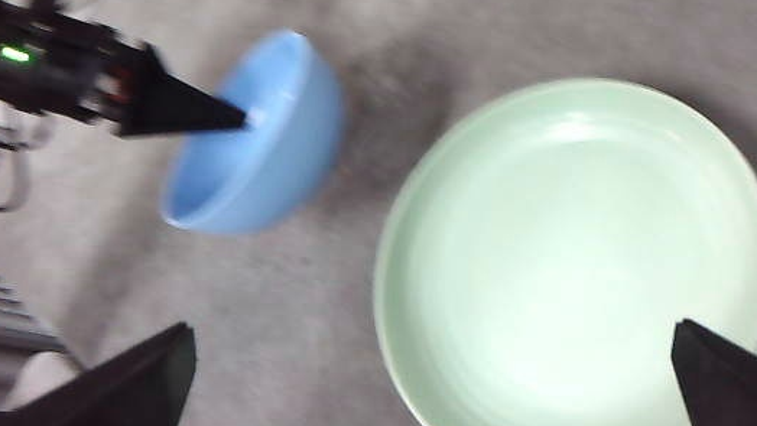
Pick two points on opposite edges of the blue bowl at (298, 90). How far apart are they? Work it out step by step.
Real size ≈ 11.8 cm
Edges: (207, 232), (321, 60)
Apparent size = √((321 − 207)² + (232 − 60)²) = 206 px
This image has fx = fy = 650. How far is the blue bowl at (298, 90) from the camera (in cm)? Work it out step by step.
Depth = focal length × real size ÷ apparent size = 650 × 11.8 ÷ 206 = 37.2 cm
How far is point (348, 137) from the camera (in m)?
0.45
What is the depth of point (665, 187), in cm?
32.0
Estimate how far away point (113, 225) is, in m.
0.56
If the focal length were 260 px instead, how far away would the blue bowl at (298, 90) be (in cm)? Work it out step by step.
Depth = focal length × real size ÷ apparent size = 260 × 11.8 ÷ 206 = 14.9 cm
